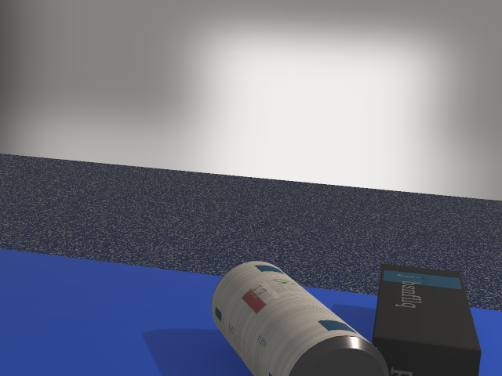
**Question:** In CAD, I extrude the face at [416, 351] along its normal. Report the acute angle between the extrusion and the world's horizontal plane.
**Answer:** 0°

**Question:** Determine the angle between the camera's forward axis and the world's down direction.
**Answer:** 80°

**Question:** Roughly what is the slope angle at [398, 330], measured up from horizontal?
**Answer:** 0°

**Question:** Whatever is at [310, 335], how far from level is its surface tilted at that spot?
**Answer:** 26°

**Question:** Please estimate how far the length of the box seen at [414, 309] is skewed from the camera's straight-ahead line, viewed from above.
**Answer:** 11°

